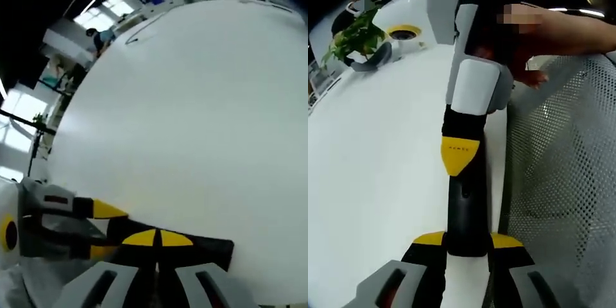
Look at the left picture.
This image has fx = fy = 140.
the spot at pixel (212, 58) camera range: 0.168 metres
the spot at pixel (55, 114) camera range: 1.577 metres
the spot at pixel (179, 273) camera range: 0.048 metres
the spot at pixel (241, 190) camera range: 0.100 metres
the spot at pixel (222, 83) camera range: 0.145 metres
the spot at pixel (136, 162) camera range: 0.182 metres
